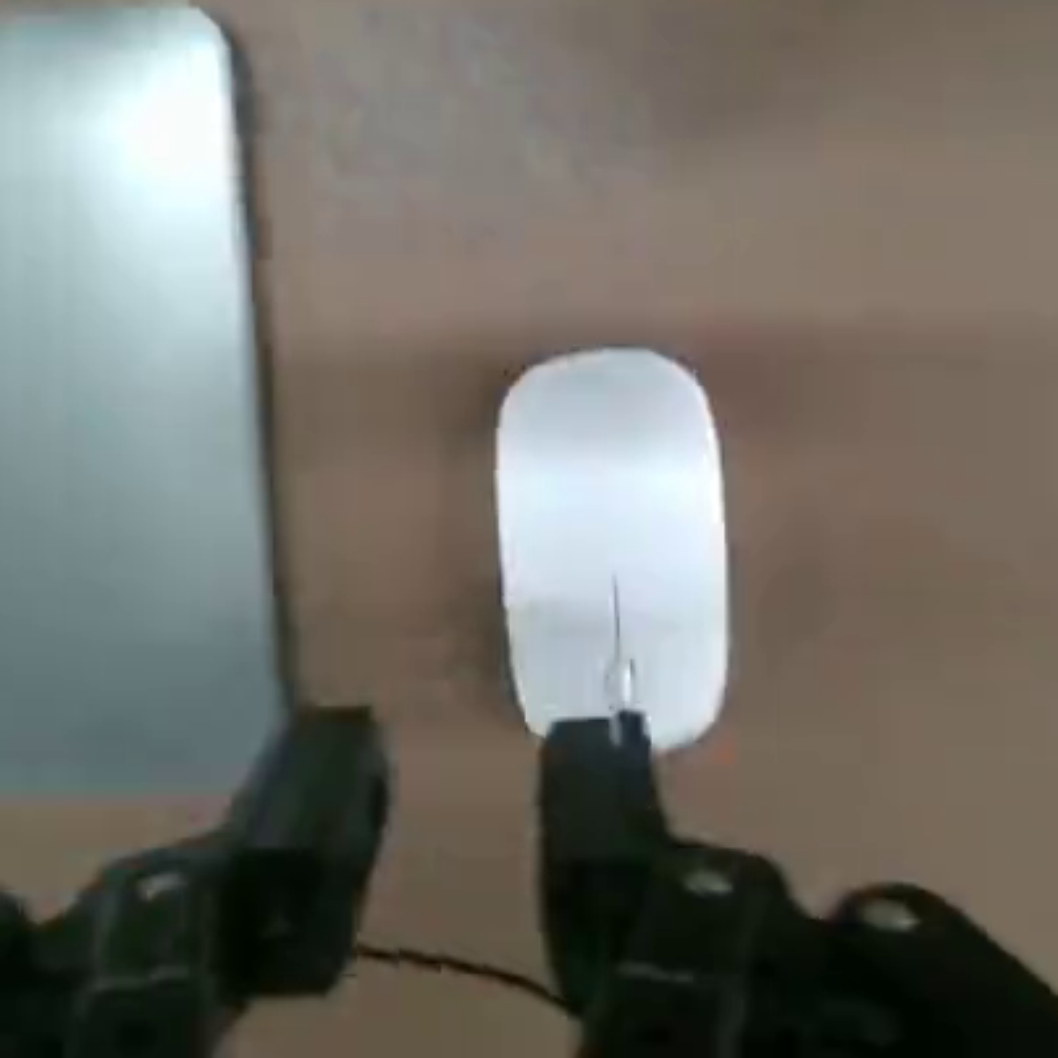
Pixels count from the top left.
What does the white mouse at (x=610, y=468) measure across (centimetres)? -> About 5.7 cm.
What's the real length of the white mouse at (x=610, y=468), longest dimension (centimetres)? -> About 9.4 cm.
